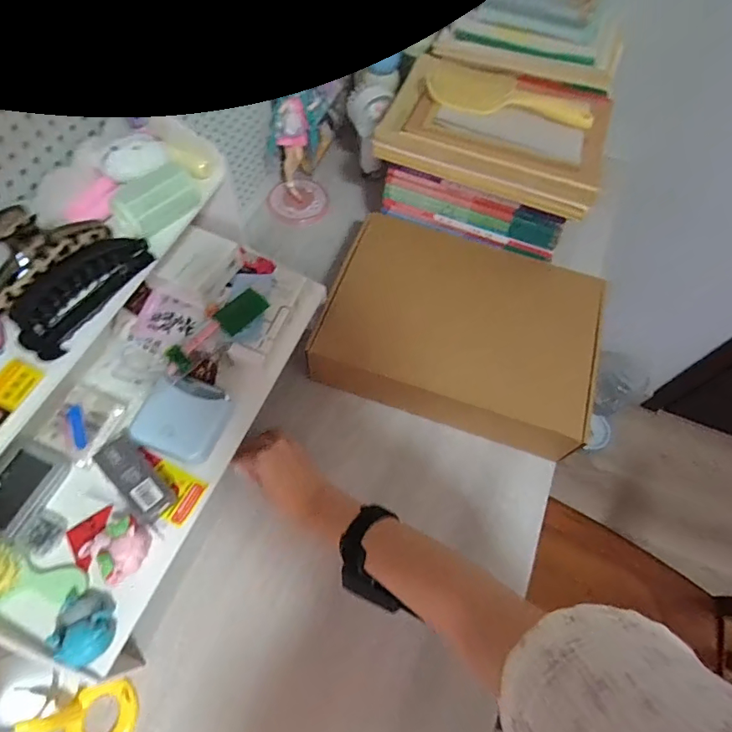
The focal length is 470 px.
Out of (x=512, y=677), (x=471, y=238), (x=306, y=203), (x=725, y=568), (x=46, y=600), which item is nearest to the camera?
(x=512, y=677)

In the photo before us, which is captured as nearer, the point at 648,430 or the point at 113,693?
the point at 113,693

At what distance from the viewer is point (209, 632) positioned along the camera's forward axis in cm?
52.2

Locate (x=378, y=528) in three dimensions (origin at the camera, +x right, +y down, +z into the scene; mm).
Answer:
(11, 153, 443)

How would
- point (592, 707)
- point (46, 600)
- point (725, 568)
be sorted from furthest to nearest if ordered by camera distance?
1. point (725, 568)
2. point (46, 600)
3. point (592, 707)

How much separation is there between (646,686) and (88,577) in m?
0.45

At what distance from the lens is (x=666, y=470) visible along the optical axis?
1.39 meters

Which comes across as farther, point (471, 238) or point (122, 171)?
point (471, 238)

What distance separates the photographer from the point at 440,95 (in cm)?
65.8

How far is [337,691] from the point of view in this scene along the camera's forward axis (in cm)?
50.7

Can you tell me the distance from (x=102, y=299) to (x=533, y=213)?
534 millimetres

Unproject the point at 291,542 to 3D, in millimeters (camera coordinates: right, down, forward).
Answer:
(-88, 206, 548)

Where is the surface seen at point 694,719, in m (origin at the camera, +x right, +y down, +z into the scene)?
(0.131, 0.141, 0.187)

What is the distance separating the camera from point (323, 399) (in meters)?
0.64

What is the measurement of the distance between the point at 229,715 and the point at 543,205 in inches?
27.88

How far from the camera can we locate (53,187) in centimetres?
42.5

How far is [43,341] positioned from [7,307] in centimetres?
4.1

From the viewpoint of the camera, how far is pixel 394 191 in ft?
2.27

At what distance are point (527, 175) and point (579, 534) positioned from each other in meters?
0.66

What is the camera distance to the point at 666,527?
1.30 meters

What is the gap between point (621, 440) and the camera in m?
1.43

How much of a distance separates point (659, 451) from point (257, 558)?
129.7cm

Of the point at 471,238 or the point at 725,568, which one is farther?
the point at 725,568
